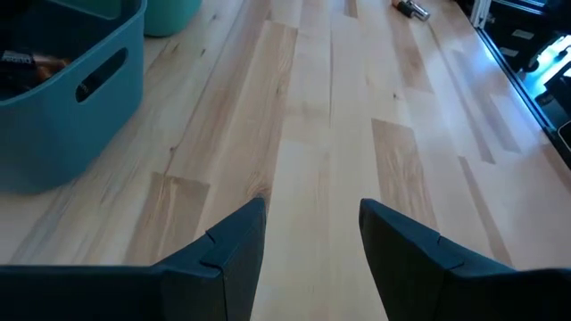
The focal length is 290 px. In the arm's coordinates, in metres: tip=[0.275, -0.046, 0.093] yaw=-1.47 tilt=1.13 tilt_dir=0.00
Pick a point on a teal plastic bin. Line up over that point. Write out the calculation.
Teal plastic bin: at (60, 125)
Going straight down, the gripper lands at: (275, 294)
Offset right in the image ≈ -0.124 m
Offset up in the image ≈ 0.054 m
Image right, in the arm's axes = (cos(yaw), sin(yaw)) = (cos(-1.47), sin(-1.47)) = (0.101, -0.995)
Image up, in the arm's axes = (-sin(yaw), cos(yaw)) = (0.995, 0.101)
Move = offset right · image right + offset up · image up = -0.124 · (0.101, -0.995) + 0.054 · (0.995, 0.101) = (0.041, 0.129) m
Target = tip + move = (0.275, -0.046) + (0.041, 0.129) = (0.316, 0.083) m
Length of the move = √(0.041² + 0.129²) = 0.135 m
Lined up before the move (within 0.02 m)? 0.135 ≥ 0.02, so no
